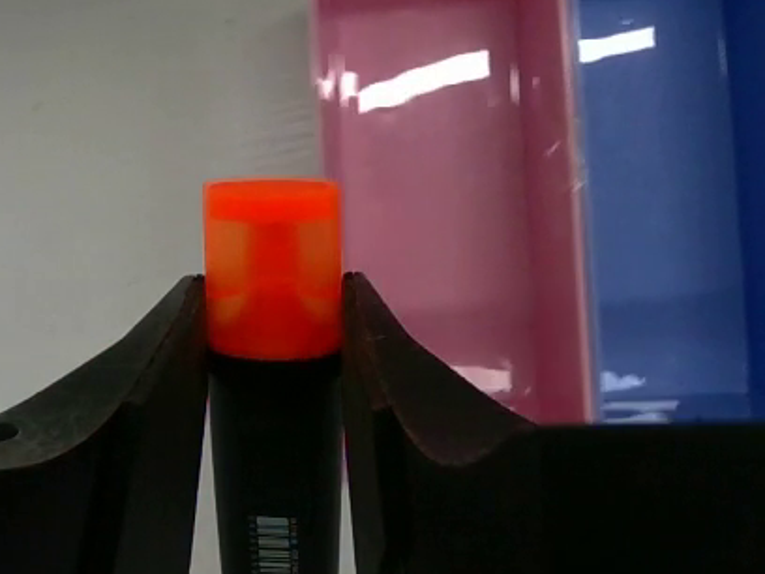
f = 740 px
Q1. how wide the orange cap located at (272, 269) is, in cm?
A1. 2.5 cm

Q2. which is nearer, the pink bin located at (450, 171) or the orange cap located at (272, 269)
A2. the orange cap

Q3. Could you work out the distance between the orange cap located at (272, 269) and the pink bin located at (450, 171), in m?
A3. 0.158 m

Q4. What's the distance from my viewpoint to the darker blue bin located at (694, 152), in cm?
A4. 26.6 cm

